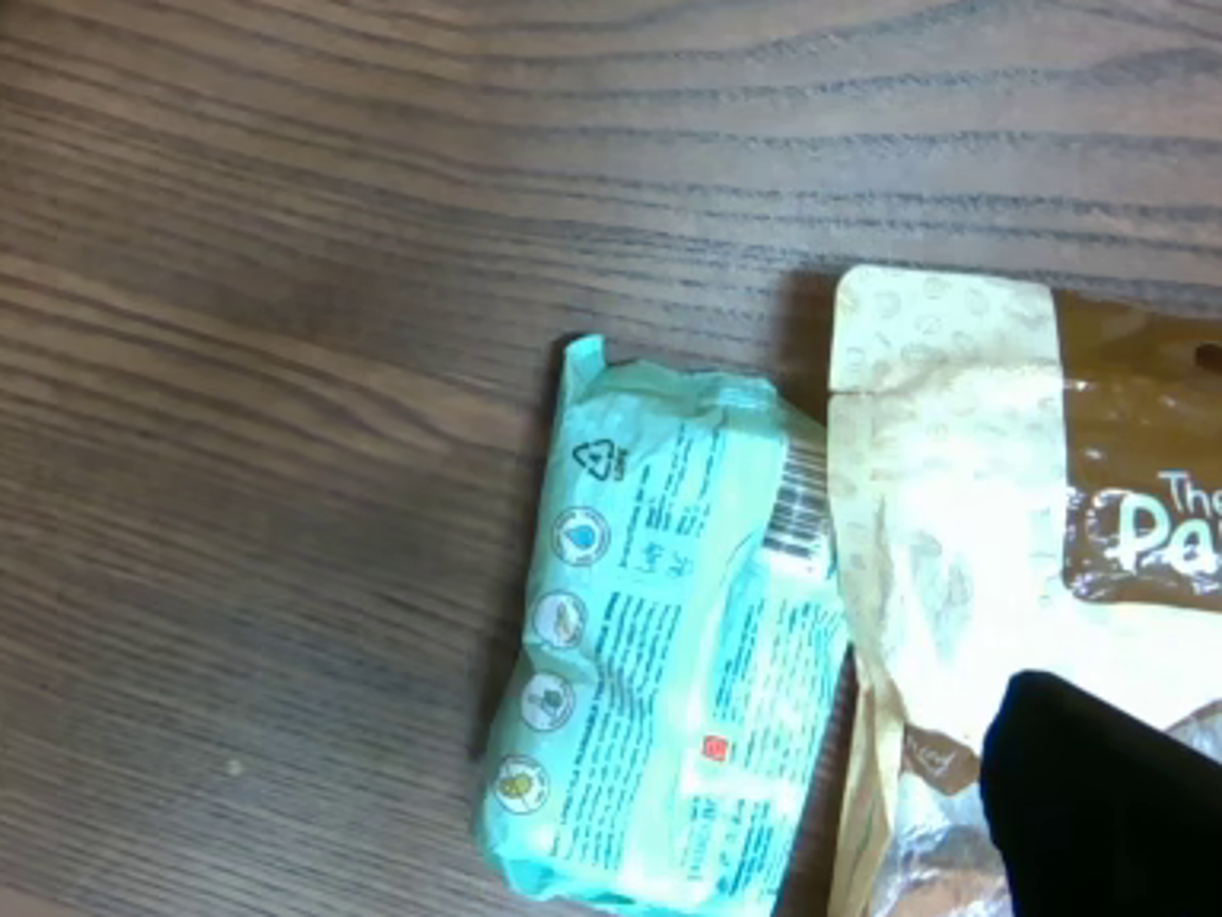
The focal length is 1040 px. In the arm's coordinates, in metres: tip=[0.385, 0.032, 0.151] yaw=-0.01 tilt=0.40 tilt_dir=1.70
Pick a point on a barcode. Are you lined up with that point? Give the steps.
Barcode: at (793, 539)
Going straight down, the gripper lands at: (501, 459)
Error right in the image ~ 0.065 m
Error up in the image ~ -0.012 m
Image right, in the arm's axes = (cos(yaw), sin(yaw)) = (cos(-0.01), sin(-0.01)) = (1.000, -0.010)
Image up, in the arm's axes = (-sin(yaw), cos(yaw)) = (0.010, 1.000)
Move = error right * image right + error up * image up = 0.065 * (1.000, -0.010) + (-0.012) * (0.010, 1.000) = (0.065, -0.013) m
Goal = tip + move = (0.385, 0.032) + (0.065, -0.013) = (0.450, 0.019) m
Distance to move = sqrt(0.065**2 + (-0.013)**2) = 0.066 m
Lined up (within 0.02 m)? 0.066 >= 0.02, so no
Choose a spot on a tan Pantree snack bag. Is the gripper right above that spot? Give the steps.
Tan Pantree snack bag: at (1159, 498)
Going straight down, the gripper lands at: (501, 459)
Error right in the image ~ 0.125 m
Error up in the image ~ 0.003 m
Image right, in the arm's axes = (cos(yaw), sin(yaw)) = (cos(-0.01), sin(-0.01)) = (1.000, -0.010)
Image up, in the arm's axes = (-sin(yaw), cos(yaw)) = (0.010, 1.000)
Move = error right * image right + error up * image up = 0.125 * (1.000, -0.010) + 0.003 * (0.010, 1.000) = (0.125, 0.002) m
Goal = tip + move = (0.385, 0.032) + (0.125, 0.002) = (0.510, 0.034) m
Distance to move = sqrt(0.125**2 + 0.002**2) = 0.125 m
Lined up (within 0.02 m)? 0.125 >= 0.02, so no
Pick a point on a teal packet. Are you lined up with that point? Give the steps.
Teal packet: at (660, 724)
Going straight down, the gripper lands at: (501, 459)
Error right in the image ~ 0.037 m
Error up in the image ~ -0.054 m
Image right, in the arm's axes = (cos(yaw), sin(yaw)) = (cos(-0.01), sin(-0.01)) = (1.000, -0.010)
Image up, in the arm's axes = (-sin(yaw), cos(yaw)) = (0.010, 1.000)
Move = error right * image right + error up * image up = 0.037 * (1.000, -0.010) + (-0.054) * (0.010, 1.000) = (0.036, -0.054) m
Goal = tip + move = (0.385, 0.032) + (0.036, -0.054) = (0.421, -0.022) m
Distance to move = sqrt(0.036**2 + (-0.054)**2) = 0.065 m
Lined up (within 0.02 m)? 0.065 >= 0.02, so no
